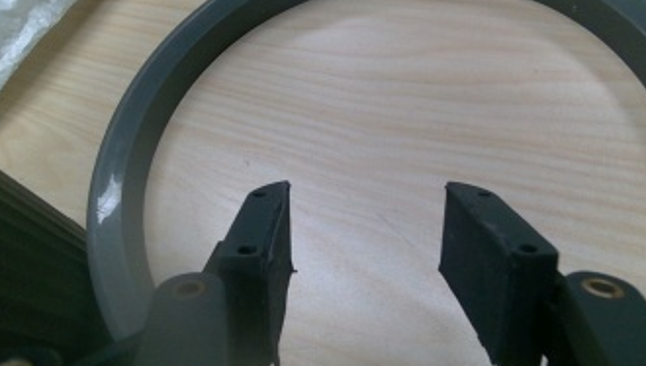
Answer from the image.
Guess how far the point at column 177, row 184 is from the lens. 20 cm or so.
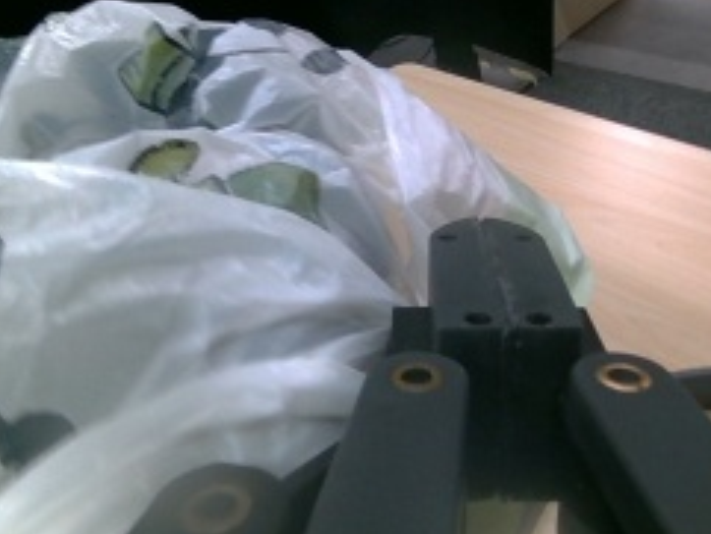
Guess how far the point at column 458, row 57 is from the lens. 182 cm or so.
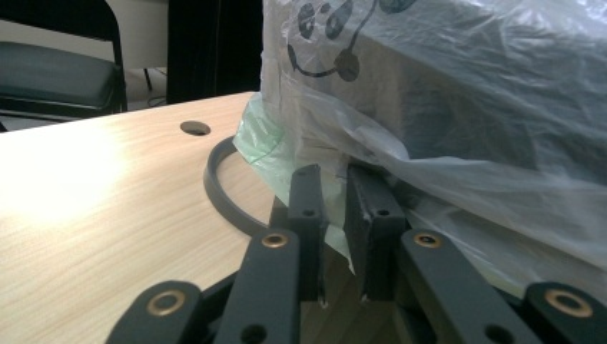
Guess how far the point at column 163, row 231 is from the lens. 33 cm or so.
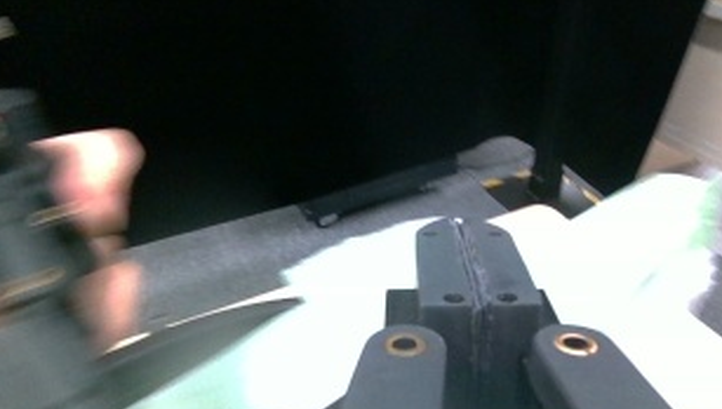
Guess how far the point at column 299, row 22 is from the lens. 135 cm or so.
